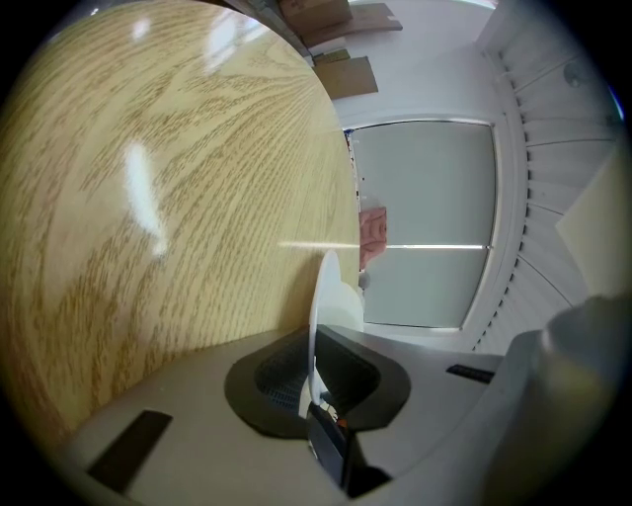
Operator: Point (374, 273) vs point (326, 127), which is nearer the lens?
Robot: Point (326, 127).
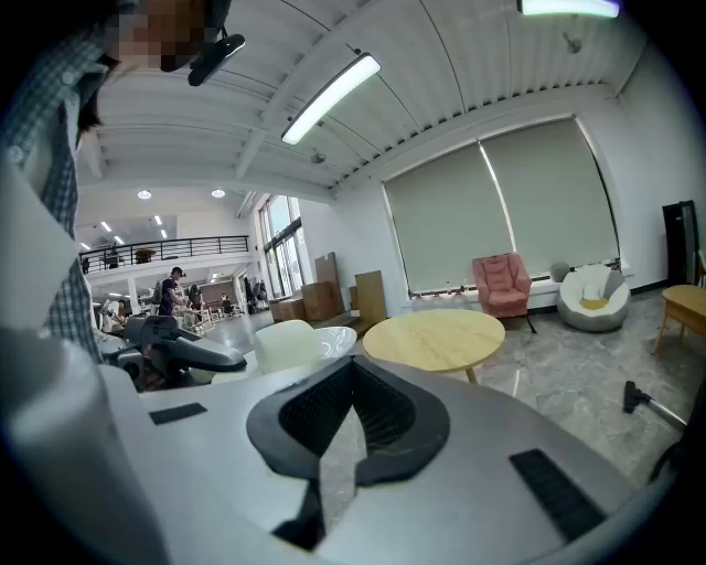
Operator: Point (350, 182) vs point (472, 359), which is nearer the lens?
Robot: Point (472, 359).
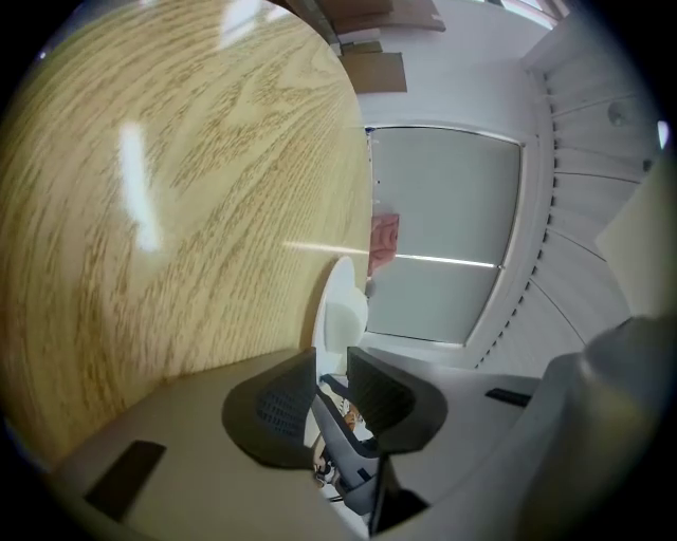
Operator: Point (317, 245) vs point (407, 155), which is nearer the lens?
Robot: Point (317, 245).
